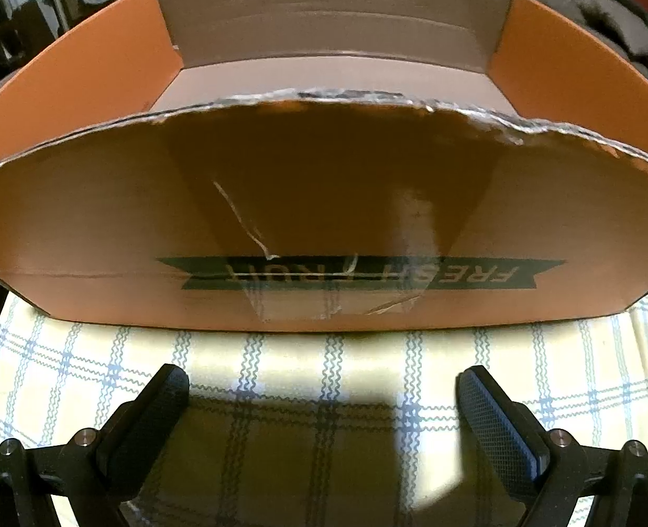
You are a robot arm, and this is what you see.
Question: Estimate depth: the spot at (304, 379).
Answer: 11.5 centimeters.

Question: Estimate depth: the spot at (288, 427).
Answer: 10.6 centimeters.

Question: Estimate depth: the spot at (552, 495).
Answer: 4.2 centimeters.

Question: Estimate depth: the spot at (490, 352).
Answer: 12.0 centimeters.

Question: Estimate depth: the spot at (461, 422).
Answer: 10.5 centimeters.

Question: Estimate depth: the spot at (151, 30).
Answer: 20.2 centimeters.

